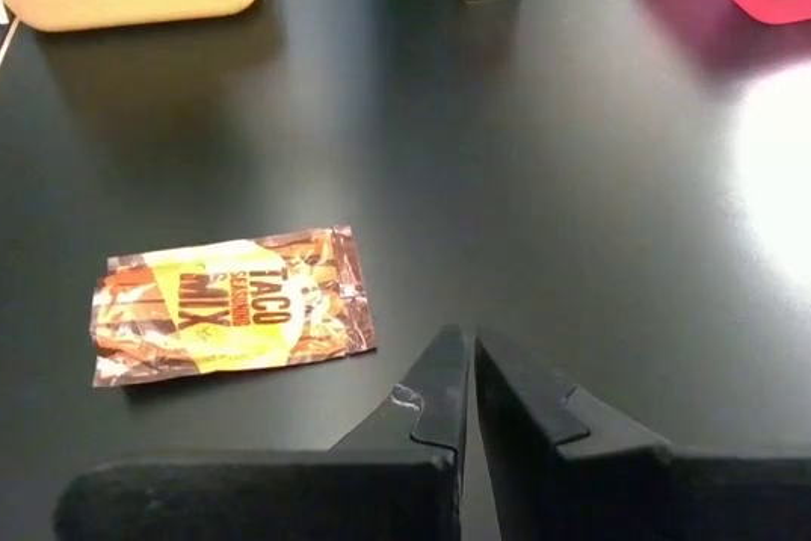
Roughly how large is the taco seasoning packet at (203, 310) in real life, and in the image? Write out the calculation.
Physical span: about 12.5 cm
Opposite edges: (91, 326), (363, 289)
Span in the image = sqrt((363 - 91)^2 + (326 - 289)^2) = 275 px
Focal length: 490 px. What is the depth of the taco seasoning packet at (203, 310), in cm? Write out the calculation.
Distance = focal length * physical span / span in the image = 490 * 12.5 / 275 = 22.3 cm
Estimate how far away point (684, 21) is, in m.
0.41
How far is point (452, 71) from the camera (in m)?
0.37
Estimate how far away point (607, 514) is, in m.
0.05
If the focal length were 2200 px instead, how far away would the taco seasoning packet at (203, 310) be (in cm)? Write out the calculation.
Distance = focal length * physical span / span in the image = 2200 * 12.5 / 275 = 100.0 cm
